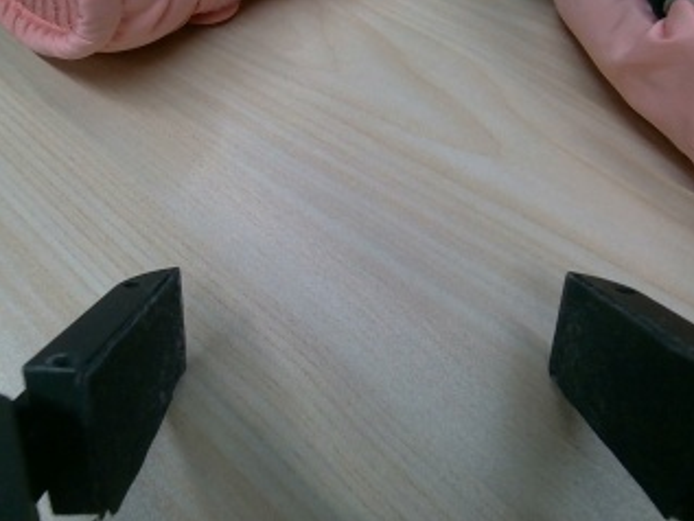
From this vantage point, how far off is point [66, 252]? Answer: 11.3cm
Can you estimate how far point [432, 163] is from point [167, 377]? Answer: 8.9cm
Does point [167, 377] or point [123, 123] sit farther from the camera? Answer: point [123, 123]
